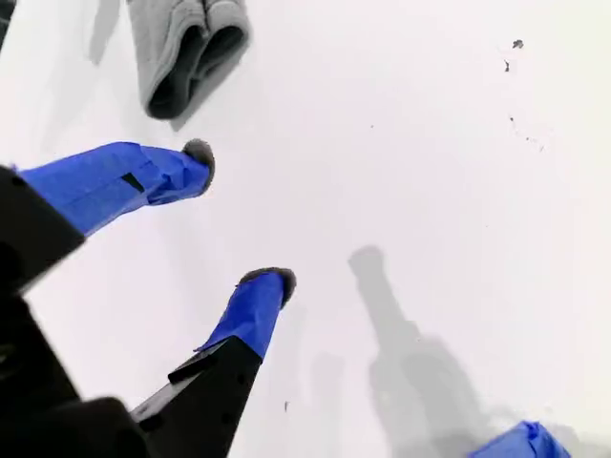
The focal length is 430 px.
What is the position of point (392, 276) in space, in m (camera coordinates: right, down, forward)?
(0.037, 0.021, 0.193)

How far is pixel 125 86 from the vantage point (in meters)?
0.355

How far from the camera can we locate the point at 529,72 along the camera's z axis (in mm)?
160

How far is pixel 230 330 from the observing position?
0.107m

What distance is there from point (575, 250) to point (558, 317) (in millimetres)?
24

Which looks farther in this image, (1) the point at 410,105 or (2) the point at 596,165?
(1) the point at 410,105

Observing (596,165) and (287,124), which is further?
(287,124)

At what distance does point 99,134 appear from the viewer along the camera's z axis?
38.6 centimetres

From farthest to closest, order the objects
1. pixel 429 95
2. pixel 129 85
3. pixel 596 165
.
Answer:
pixel 129 85, pixel 429 95, pixel 596 165

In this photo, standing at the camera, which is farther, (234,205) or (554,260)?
(234,205)

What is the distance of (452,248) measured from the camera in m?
0.176

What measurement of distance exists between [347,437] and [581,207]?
0.465 ft

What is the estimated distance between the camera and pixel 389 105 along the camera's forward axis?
0.652ft

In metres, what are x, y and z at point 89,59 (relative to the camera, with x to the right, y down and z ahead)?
(-0.205, -0.157, 0.403)

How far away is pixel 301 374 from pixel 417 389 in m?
0.066

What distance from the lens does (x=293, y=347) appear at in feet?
0.753

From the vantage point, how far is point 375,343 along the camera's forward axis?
197 mm

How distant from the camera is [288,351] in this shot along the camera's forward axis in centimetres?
23.1

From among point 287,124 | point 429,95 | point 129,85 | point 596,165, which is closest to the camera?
point 596,165

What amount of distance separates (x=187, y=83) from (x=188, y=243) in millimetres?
107

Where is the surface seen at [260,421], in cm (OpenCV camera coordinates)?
(-2.8, 10.8, 24.3)

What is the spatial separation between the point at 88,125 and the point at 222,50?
0.649ft

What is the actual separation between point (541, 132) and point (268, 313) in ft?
0.386
